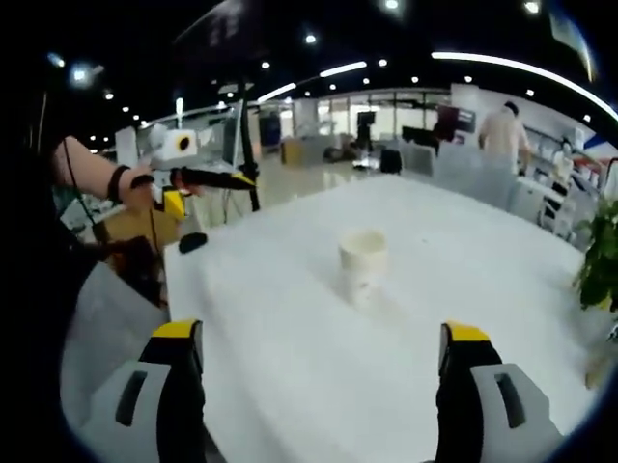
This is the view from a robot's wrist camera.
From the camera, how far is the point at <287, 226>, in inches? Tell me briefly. Measured from the camera, the point at <287, 226> is 24.0 in away.
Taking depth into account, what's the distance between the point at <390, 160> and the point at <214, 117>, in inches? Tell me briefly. Going straight from the point at <390, 160> to the point at <214, 117> covers 201.2 in.
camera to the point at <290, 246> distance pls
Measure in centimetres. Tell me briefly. The depth of the point at <290, 246> is 50.8 cm.
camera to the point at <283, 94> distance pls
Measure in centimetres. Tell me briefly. Looking through the camera, the point at <283, 94> is about 510.1 cm away.
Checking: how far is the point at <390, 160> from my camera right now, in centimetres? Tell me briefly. The point at <390, 160> sits 407.7 cm from the camera.
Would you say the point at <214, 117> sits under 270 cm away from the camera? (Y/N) N.
